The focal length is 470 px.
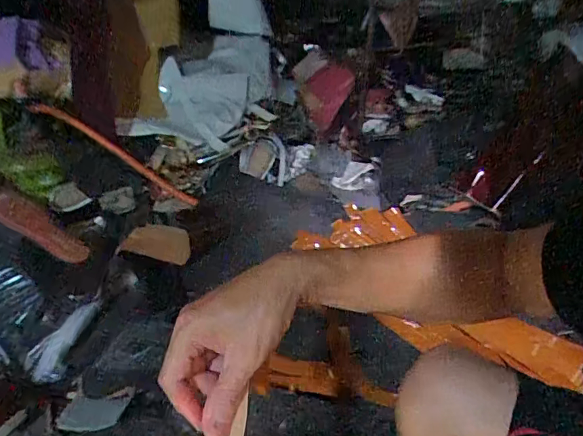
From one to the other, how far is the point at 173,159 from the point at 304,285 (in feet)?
2.94

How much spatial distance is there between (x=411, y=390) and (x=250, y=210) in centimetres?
71.2

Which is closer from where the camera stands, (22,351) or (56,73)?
(22,351)

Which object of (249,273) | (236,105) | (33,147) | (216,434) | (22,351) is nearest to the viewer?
(216,434)

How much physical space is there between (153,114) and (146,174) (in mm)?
173

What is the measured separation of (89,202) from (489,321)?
3.115ft

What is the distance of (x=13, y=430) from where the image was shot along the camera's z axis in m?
0.67

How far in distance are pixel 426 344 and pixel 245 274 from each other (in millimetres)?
216

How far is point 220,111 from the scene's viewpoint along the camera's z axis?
4.572 ft

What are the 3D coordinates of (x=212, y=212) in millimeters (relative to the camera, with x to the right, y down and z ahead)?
(-190, -14, 1125)

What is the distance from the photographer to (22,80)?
1.12m

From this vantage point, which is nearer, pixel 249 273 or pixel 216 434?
pixel 216 434

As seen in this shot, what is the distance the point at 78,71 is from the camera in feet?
3.84

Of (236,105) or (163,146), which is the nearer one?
(163,146)

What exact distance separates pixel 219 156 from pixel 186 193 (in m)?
0.14

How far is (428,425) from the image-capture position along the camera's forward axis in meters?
0.44

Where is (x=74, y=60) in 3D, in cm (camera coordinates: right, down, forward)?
(-53.5, -38.9, 115.5)

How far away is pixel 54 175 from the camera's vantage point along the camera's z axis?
108.5 centimetres

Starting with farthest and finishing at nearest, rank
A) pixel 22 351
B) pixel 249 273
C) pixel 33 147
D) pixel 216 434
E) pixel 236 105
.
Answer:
pixel 236 105 > pixel 33 147 > pixel 22 351 > pixel 249 273 > pixel 216 434

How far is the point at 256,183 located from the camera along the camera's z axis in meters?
1.14

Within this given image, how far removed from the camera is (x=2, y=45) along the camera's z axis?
44.29 inches

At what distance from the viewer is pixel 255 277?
1.197 ft

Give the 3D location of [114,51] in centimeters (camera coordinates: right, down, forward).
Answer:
(-39.3, -37.2, 104.1)
